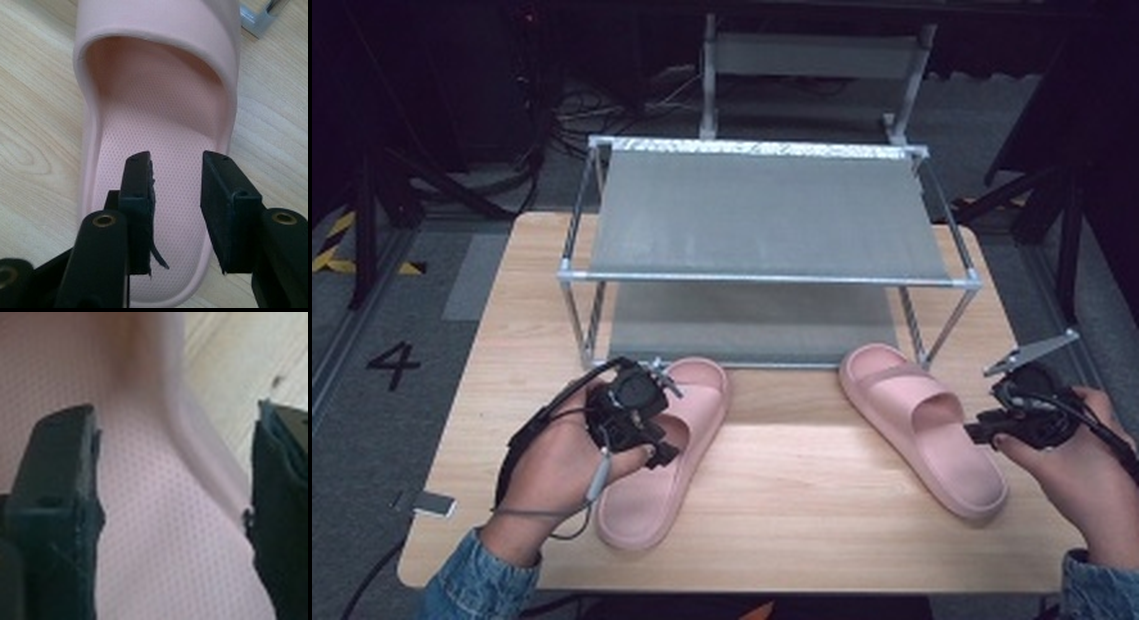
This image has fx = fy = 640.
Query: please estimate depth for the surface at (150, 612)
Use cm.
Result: 18.1 cm
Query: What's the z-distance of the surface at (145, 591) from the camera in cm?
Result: 18.1 cm
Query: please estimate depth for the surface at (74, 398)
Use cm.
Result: 18.0 cm
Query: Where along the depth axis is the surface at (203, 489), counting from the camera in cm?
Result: 18.5 cm
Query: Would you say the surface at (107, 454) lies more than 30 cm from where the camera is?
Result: no
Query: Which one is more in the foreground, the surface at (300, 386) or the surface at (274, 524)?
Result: the surface at (274, 524)
